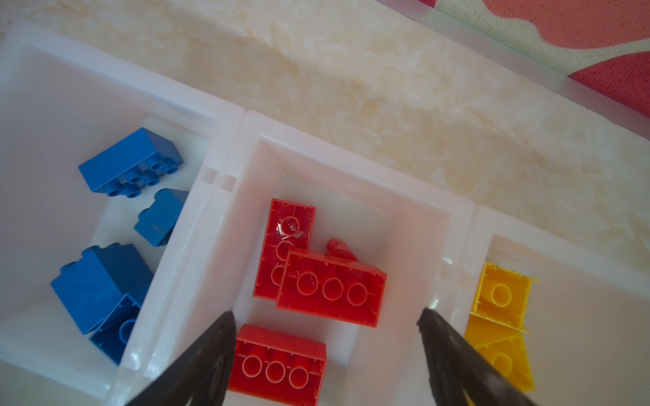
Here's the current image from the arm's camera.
**Question:** Tell me how far into the scene the yellow legos at (500, 295) sits, measured from the camera. (Unit: m) Reply in plain English.
**Answer:** Seen from the camera, the yellow legos at (500, 295) lies at a depth of 0.145 metres.

**Question:** What's the z-distance of the point at (69, 335) from the camera in m? Reply in plain English.
**Answer:** The point at (69, 335) lies at roughly 0.148 metres from the camera.

**Question:** Where along the depth axis is the blue legos at (130, 164), counting from the camera in m? Reply in plain English.
**Answer:** The depth of the blue legos at (130, 164) is 0.153 metres.

**Question:** In this photo, does the red legos at (330, 288) lie less than 0.07 metres from the point the shot was taken from? Reply YES or NO.
**Answer:** NO

**Question:** delta depth the point at (358, 201) vs the point at (342, 307) in m? Reply in plain English.
**Answer:** Relative to the point at (342, 307), the point at (358, 201) is further back by 0.041 metres.

**Question:** Camera distance of the point at (173, 288) in m? Reply in plain English.
**Answer:** Seen from the camera, the point at (173, 288) lies at a depth of 0.103 metres.

**Question:** Is the point at (538, 366) nearer the camera than the point at (544, 21), or is it the reverse? Reply in plain English.
**Answer:** Between the point at (538, 366) and the point at (544, 21), the lens is nearest to the point at (538, 366).

**Question:** What's the distance to the point at (139, 207) from the camera position in m? Reply in plain English.
**Answer:** In camera coordinates, the point at (139, 207) has a depth of 0.182 metres.

